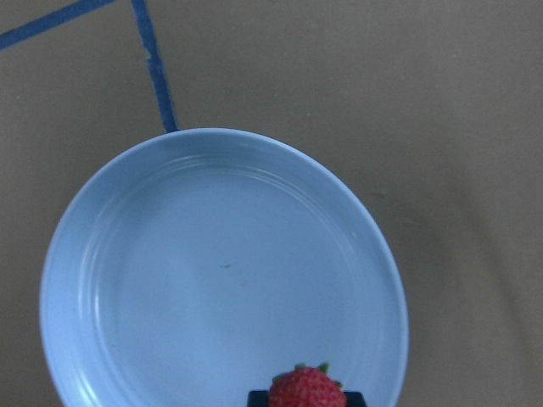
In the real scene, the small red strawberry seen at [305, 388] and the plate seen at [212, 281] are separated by ten centimetres, point to point.
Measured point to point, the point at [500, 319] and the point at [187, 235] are seventeen centimetres apart.
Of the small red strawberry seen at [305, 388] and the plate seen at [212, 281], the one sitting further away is the plate.
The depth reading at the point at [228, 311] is twenty-three centimetres.
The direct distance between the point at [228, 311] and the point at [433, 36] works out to nineteen centimetres.
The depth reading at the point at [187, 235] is twenty-three centimetres.
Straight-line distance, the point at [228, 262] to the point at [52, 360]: twelve centimetres.
